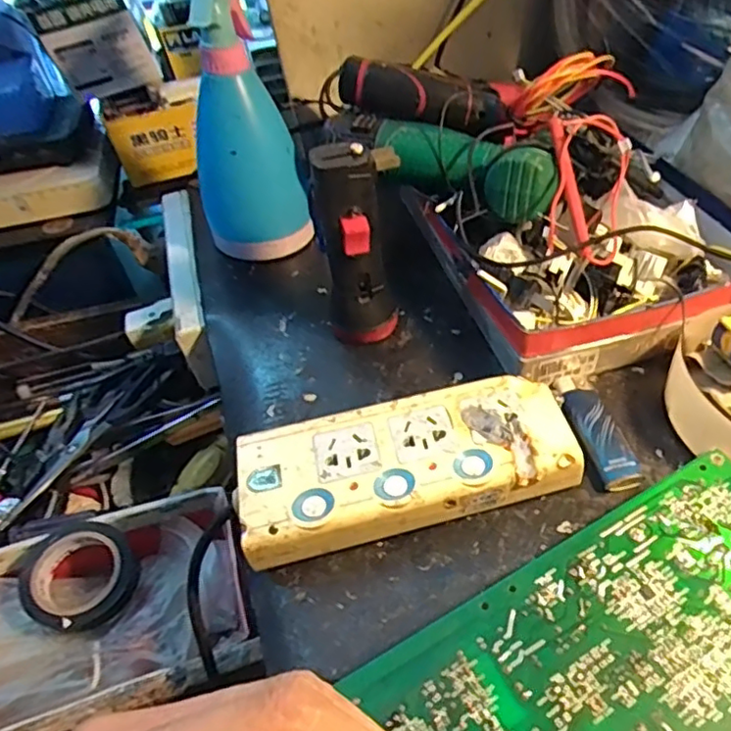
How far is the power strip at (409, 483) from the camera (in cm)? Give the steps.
Edge pixels: (235, 508), (569, 424)
Actual size ≈ 18.6 cm
Size in pixels = √((569 − 235)² + (508 − 424)²) = 344 px
Focal length ≈ 620 px
Distance from the camera = focal length × actual size ÷ size in pixels = 620 × 18.6 ÷ 344 = 33.5 cm
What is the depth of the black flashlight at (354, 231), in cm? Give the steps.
Edge pixels: (338, 142), (366, 343)
Actual size ≈ 12.9 cm
Size in pixels = √((366 − 338)² + (343 − 142)²) = 203 px
Distance from the camera = focal length × actual size ÷ size in pixels = 620 × 12.9 ÷ 203 = 39.4 cm
